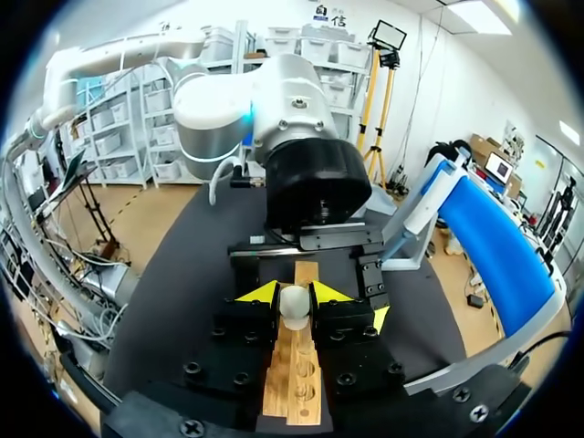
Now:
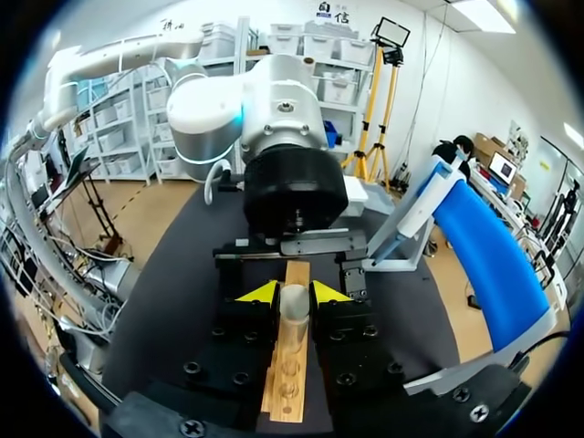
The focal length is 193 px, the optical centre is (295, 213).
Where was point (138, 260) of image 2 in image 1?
[135, 265]
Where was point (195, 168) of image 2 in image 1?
[200, 167]
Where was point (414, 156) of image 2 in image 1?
[411, 158]
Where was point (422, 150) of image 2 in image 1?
[419, 152]
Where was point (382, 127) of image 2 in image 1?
[379, 129]
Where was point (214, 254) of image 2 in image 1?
[229, 251]
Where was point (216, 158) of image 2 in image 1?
[223, 156]
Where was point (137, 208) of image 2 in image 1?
[134, 212]
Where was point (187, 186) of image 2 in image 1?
[185, 190]
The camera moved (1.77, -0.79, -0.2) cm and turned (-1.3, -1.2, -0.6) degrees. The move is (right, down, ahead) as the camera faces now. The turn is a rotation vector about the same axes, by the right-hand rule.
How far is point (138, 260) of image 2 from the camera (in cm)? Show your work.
Same point in image 1: (135, 265)
Lens distortion: too large to triangulate
Depth by eye ~ 114.5 cm
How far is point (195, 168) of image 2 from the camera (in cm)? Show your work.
Same point in image 1: (200, 167)
Lens distortion: too large to triangulate
Depth by eye ~ 26.5 cm
